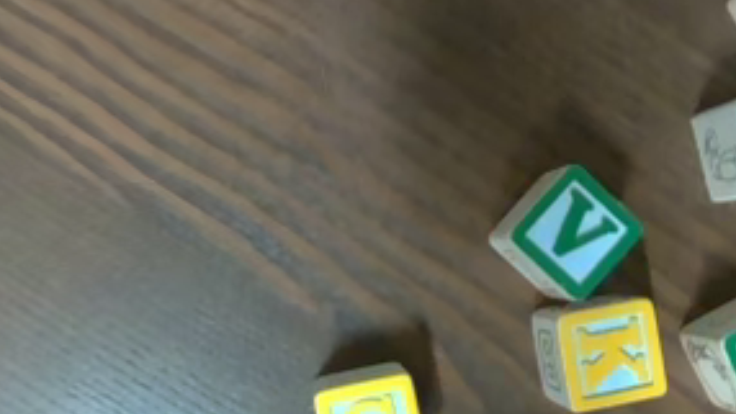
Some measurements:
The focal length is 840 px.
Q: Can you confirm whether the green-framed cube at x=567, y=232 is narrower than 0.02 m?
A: no
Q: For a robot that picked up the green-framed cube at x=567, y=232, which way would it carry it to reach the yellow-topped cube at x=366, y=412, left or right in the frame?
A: left
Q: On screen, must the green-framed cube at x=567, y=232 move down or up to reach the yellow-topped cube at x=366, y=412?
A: down
